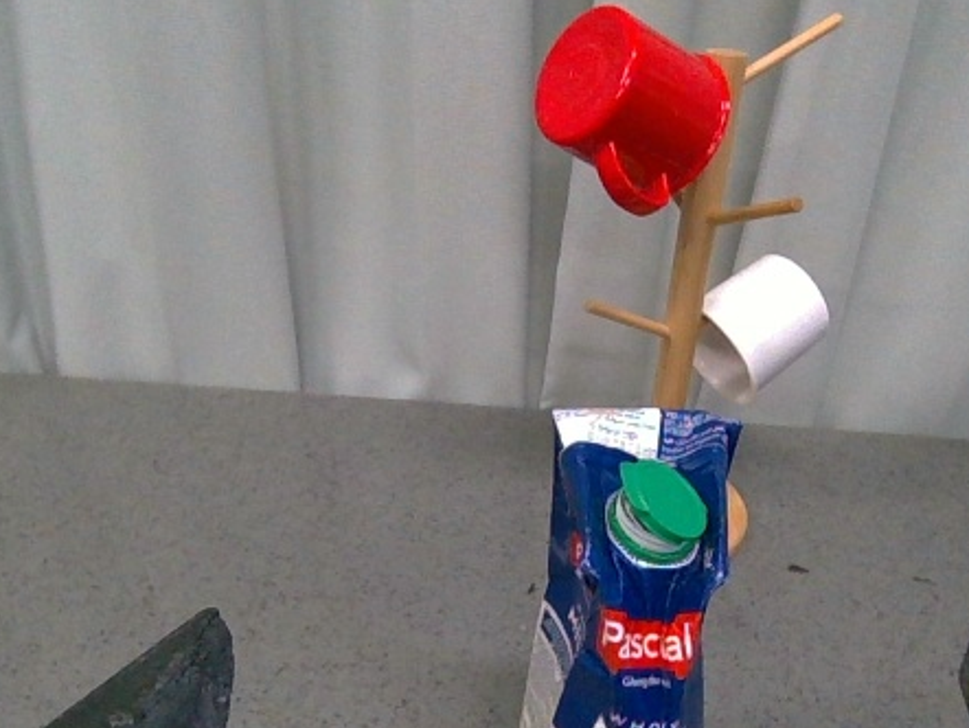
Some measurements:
For a person standing where the camera is and facing the same way, which hand, right or left, is nearer to the small white cup @ x=766, y=314? -> right
Is 'go right' good advice for getting the gripper to the red cup @ x=630, y=101, judging by the camera view? -> yes
Would taping a card over the left half of the image leave the wooden mug tree mostly uncovered? -> yes
